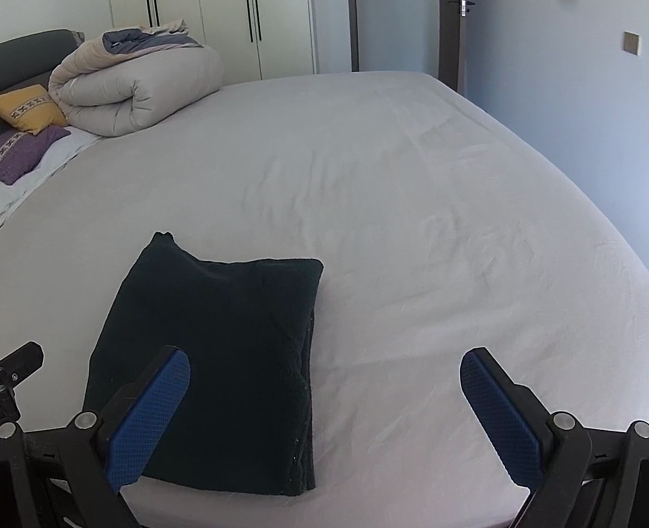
> Judging from the image, how far is pixel 489,67 from pixel 69,205? I need it in cm. Answer in JSON.
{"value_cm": 216.9}
> what is distance of pixel 118,199 to the camera
I need it in cm. Answer in JSON.
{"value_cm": 55.4}
> Pixel 314,22 is how far from pixel 438,444? I need it in cm. Answer in JSON.
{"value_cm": 231.8}
> Any idea how far pixel 199,155 is from pixel 118,199? I need it in cm. Answer in JSON.
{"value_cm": 19.9}
> Which one is deeper in the image, pixel 489,67 or pixel 199,155? Answer in JSON.
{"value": "pixel 489,67"}
> Give me the depth of pixel 69,205. I need it in cm. Answer in JSON.
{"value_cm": 57.7}
> Let me know the depth of pixel 110,104. I need it in cm. Answer in JSON.
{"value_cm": 96.1}
